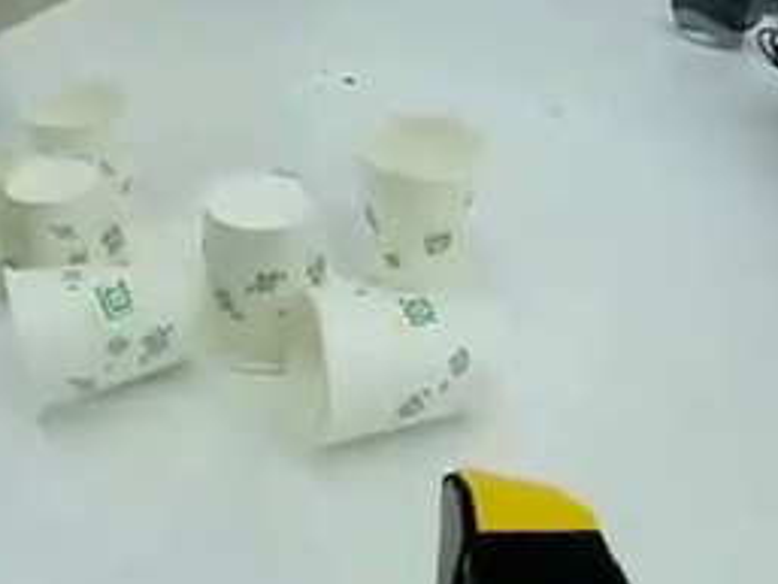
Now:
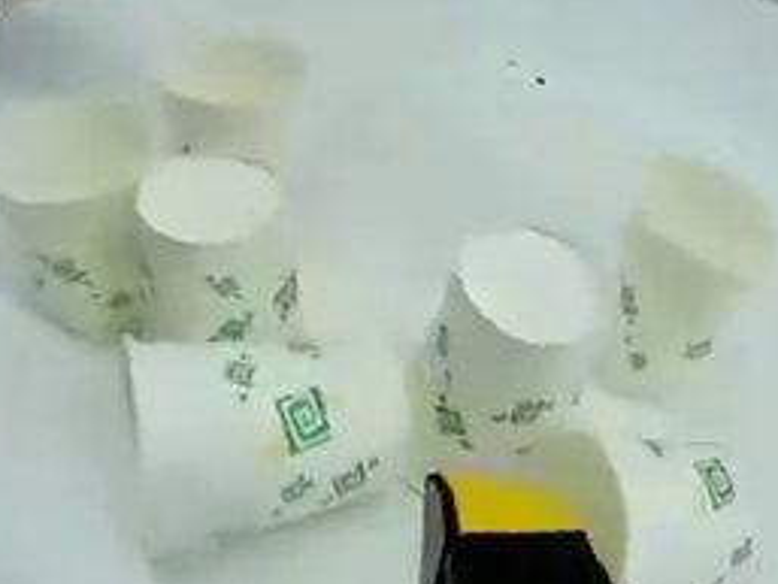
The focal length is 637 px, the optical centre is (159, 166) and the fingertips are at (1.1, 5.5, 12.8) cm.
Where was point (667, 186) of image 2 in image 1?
[396, 130]
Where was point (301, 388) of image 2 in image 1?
[111, 282]
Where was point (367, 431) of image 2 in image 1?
[163, 307]
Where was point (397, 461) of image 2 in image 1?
[193, 332]
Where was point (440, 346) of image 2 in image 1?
[204, 249]
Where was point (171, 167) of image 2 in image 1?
[28, 164]
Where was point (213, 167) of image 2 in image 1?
[57, 162]
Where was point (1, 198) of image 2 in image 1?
out of view
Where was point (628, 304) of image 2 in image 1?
[370, 218]
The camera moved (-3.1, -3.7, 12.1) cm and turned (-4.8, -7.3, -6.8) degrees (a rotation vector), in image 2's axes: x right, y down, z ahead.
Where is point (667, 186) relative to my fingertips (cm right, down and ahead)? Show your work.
Same point in image 1: (396, 130)
Lens distortion: too large to triangulate
Depth by eye ≈ 19.8 cm
Right of the camera ≈ 20.6 cm
Down from the camera ≈ 0.8 cm
Offset = (right, down, depth) − fingertips = (20.6, 0.8, 19.8) − (1.1, 5.5, 12.8) = (19.5, -4.7, 7.0) cm
Would closing now pinch that exact spot? no
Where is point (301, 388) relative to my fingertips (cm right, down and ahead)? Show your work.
Same point in image 1: (111, 282)
Lens distortion: too large to triangulate
Depth by eye ≈ 17.9 cm
Right of the camera ≈ 4.2 cm
Down from the camera ≈ 6.6 cm
Offset = (right, down, depth) − fingertips = (4.2, 6.6, 17.9) − (1.1, 5.5, 12.8) = (3.1, 1.1, 5.1) cm
Would closing now pinch that exact spot? no
